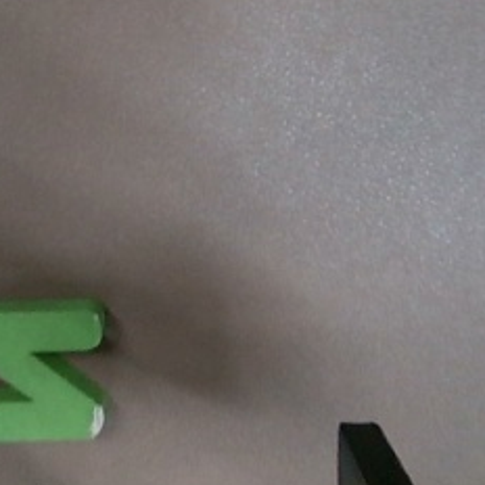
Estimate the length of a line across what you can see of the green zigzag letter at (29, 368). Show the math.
Actual span ≈ 3.1 cm
Endpoints: (28, 302), (32, 440)
Span in the image = √((32 - 28)² + (440 - 302)²) = 138 px
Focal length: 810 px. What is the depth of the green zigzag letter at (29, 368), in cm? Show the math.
Distance from the camera = focal length × actual span / span in the image = 810 × 3.1 / 138 = 18.2 cm
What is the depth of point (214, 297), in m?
0.18
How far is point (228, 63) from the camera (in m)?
0.17
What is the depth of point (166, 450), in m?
0.19
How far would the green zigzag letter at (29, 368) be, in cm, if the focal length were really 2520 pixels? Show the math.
Distance from the camera = focal length × actual span / span in the image = 2520 × 3.1 / 138 = 56.6 cm
